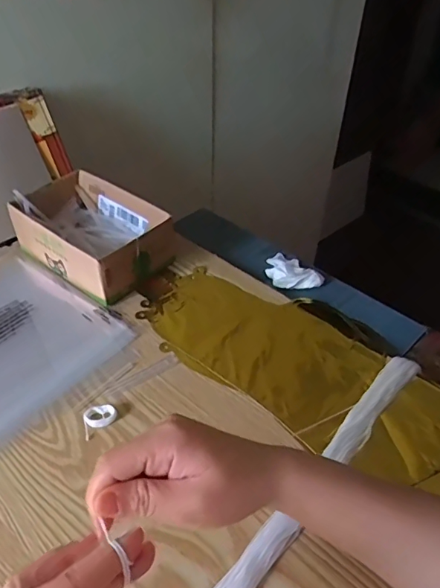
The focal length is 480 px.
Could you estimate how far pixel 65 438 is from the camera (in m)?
0.458

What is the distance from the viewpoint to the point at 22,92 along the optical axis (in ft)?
2.292

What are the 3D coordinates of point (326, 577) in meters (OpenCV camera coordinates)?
(0.086, 0.228, 0.361)

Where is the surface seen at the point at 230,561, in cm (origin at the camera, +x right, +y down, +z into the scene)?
(0.9, 22.0, 37.1)

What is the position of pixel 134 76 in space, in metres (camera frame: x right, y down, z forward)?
(-0.168, -0.422, 1.006)

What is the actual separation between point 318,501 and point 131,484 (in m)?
0.114

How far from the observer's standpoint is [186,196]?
1.172 m

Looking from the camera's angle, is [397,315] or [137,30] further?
[137,30]

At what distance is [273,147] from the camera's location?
1796 millimetres

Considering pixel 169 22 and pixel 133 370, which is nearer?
pixel 133 370

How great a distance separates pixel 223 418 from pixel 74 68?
0.804m

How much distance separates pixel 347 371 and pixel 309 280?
169 millimetres

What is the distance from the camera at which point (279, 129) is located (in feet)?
6.087

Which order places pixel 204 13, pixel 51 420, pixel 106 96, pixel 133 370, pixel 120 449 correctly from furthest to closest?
pixel 106 96
pixel 204 13
pixel 133 370
pixel 51 420
pixel 120 449

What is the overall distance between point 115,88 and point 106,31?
0.324ft

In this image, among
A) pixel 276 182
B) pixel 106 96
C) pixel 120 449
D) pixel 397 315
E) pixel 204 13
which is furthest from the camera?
pixel 276 182

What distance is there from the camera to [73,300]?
0.608 m

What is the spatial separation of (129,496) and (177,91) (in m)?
0.931

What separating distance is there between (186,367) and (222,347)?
51mm

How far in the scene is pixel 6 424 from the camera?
468mm

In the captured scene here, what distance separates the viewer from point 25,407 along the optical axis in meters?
0.485

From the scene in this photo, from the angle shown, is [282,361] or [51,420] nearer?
[51,420]

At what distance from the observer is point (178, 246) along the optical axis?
0.663 m
